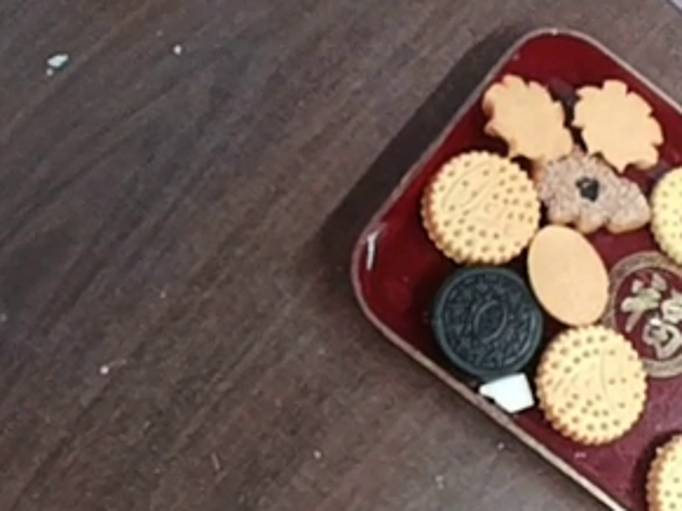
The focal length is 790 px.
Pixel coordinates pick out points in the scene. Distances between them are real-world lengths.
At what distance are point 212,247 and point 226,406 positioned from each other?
6.5 centimetres

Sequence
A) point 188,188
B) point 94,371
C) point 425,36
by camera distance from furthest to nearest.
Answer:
1. point 425,36
2. point 188,188
3. point 94,371

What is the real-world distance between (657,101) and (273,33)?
0.176 meters

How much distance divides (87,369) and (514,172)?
0.191 metres

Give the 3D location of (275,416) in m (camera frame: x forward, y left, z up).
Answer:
(0.302, 0.026, -0.062)

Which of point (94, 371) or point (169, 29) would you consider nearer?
point (94, 371)

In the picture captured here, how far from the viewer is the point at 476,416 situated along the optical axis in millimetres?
309

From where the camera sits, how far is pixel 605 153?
328 mm

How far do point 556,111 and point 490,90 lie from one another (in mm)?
32

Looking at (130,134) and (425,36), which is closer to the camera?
(130,134)

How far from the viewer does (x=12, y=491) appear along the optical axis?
285 mm

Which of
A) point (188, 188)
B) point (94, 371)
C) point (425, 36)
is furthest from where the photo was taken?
point (425, 36)

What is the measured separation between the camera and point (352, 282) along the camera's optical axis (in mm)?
320

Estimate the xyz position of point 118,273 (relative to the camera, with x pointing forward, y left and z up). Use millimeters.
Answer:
(313, 91, -6)

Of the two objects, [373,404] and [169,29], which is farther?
[169,29]

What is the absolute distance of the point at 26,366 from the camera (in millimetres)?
299

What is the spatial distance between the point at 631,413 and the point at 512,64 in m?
0.159

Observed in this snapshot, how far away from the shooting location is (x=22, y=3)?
1.129ft

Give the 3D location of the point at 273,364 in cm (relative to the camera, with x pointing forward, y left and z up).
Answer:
(30.8, 2.7, -4.3)

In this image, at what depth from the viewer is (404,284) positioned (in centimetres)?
31.8

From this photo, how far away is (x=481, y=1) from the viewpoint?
1.191 ft

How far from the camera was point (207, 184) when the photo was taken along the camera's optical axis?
1.071 feet

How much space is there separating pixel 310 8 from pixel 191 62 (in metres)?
0.061
